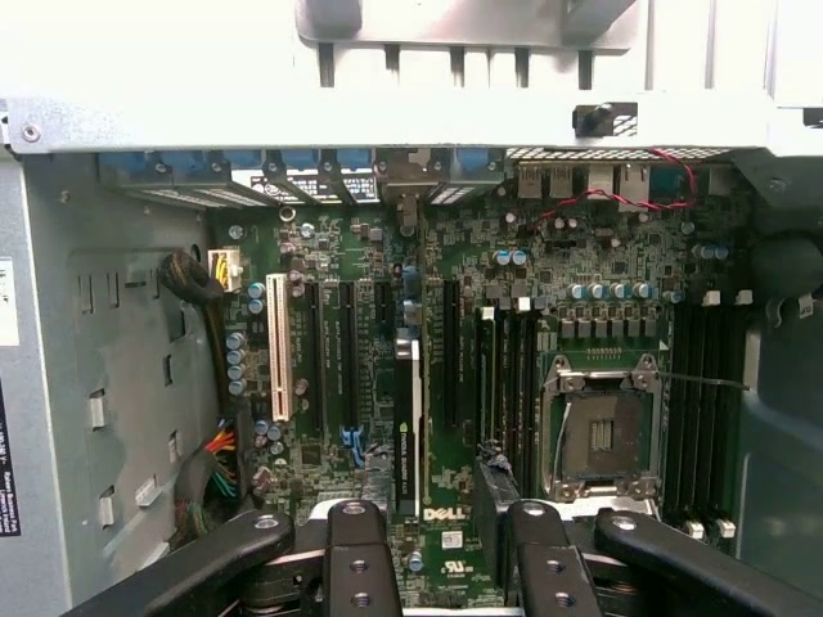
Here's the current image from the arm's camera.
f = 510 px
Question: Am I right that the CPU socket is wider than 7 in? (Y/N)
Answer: N

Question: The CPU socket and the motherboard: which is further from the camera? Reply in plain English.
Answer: The CPU socket is deeper.

